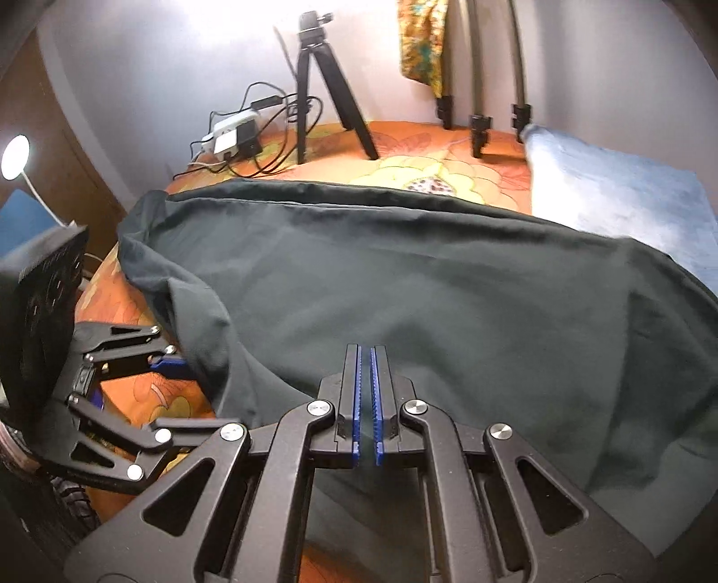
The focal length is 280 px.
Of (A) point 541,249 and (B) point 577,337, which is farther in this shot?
(A) point 541,249

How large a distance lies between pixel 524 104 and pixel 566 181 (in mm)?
154

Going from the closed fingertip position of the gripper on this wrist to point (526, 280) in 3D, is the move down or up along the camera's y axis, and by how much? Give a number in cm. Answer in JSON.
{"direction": "up", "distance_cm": 3.9}

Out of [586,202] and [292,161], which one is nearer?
[586,202]

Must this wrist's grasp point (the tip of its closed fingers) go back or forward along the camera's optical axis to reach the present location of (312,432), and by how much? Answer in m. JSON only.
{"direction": "back", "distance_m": 0.061}

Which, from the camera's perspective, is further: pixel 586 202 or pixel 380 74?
pixel 380 74

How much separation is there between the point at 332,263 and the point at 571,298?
0.171 meters

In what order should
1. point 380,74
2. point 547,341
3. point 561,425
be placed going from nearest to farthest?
point 561,425 < point 547,341 < point 380,74

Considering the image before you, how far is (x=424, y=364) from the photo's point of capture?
0.153 m

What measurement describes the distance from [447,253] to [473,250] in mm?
18

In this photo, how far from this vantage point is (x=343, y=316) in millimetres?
185

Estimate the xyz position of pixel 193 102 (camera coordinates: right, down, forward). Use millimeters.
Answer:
(-412, -451, 476)

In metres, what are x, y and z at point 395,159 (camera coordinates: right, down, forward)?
(0.041, -0.145, 0.297)

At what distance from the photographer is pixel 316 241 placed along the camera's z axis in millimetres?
228

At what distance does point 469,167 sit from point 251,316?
25.8 centimetres

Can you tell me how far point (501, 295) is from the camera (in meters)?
0.152

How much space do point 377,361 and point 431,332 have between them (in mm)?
64

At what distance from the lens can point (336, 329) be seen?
17.9 centimetres

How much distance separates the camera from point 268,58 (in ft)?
1.101

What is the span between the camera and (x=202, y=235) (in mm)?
297

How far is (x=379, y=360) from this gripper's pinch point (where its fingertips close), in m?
0.023

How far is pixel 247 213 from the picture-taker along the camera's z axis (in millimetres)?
285

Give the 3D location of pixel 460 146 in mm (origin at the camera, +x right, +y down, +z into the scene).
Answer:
(121, -167, 290)

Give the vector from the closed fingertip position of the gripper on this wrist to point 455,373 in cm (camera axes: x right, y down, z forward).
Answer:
(5.3, 1.4, 1.5)

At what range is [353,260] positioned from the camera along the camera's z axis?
0.207 metres

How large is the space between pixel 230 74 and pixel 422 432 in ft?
2.036

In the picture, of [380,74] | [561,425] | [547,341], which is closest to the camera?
[561,425]
